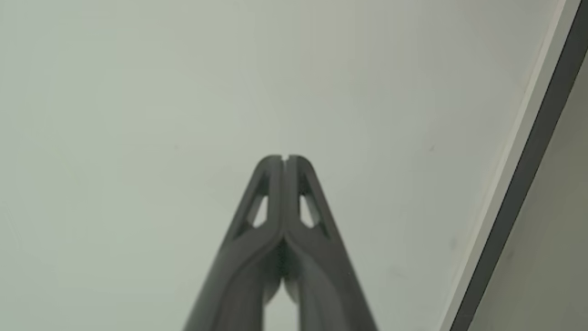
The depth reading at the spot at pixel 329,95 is 0.663 m.
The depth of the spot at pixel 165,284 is 0.843 m.
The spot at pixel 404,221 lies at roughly 0.791 m from the camera.
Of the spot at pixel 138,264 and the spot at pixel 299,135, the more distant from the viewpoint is the spot at pixel 138,264.
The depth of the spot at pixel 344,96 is 0.665 m.
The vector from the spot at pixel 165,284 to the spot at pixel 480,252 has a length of 0.591 m.
